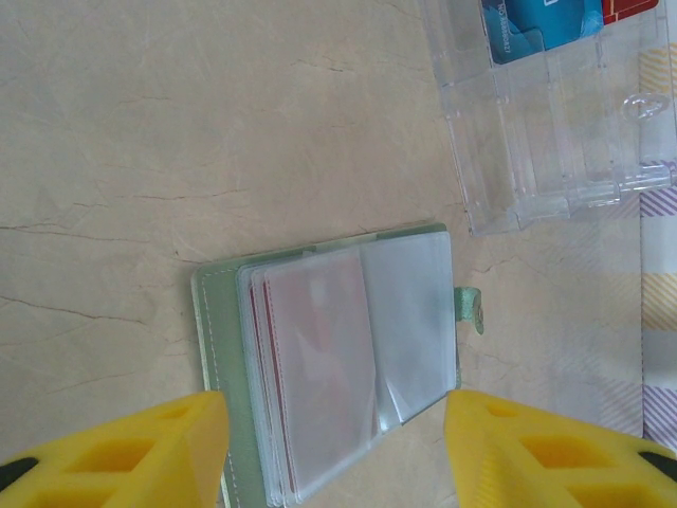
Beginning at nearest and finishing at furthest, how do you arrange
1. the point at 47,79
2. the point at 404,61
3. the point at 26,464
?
the point at 26,464 → the point at 47,79 → the point at 404,61

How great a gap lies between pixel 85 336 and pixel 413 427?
0.589 ft

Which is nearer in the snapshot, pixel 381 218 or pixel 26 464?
pixel 26 464

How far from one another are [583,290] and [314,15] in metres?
0.391

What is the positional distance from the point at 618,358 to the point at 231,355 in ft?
1.768

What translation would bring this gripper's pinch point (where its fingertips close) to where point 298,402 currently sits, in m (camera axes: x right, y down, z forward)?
(-0.015, 0.028, 0.086)

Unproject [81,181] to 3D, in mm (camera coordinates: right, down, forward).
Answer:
(-78, -23, 128)

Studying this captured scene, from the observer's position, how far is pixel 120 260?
135 millimetres

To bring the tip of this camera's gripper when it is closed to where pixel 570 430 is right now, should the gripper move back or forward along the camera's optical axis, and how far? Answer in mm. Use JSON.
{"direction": "back", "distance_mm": 23}

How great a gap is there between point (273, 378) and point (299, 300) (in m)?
0.034

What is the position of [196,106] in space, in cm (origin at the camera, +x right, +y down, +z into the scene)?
(-5.0, -5.5, 15.3)

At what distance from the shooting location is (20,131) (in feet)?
0.387

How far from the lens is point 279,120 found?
0.584ft

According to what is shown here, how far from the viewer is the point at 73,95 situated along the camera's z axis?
0.127 m

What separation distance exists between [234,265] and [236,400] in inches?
2.09

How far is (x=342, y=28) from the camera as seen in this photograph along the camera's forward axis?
8.01 inches

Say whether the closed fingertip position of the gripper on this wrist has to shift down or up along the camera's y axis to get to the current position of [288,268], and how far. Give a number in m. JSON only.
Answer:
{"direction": "up", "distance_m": 0.030}

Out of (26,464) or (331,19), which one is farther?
(331,19)

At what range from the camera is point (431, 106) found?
0.253m

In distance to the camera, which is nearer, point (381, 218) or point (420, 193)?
point (381, 218)

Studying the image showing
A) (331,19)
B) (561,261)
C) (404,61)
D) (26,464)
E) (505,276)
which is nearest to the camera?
(26,464)

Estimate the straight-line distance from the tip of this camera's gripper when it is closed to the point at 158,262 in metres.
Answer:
0.086

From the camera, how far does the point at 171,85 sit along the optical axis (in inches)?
5.79

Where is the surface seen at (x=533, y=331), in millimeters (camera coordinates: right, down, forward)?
(169, 64, 346)

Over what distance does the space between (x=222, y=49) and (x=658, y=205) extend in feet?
2.368

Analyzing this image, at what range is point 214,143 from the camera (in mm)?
158

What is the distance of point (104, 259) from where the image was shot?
13.2 cm
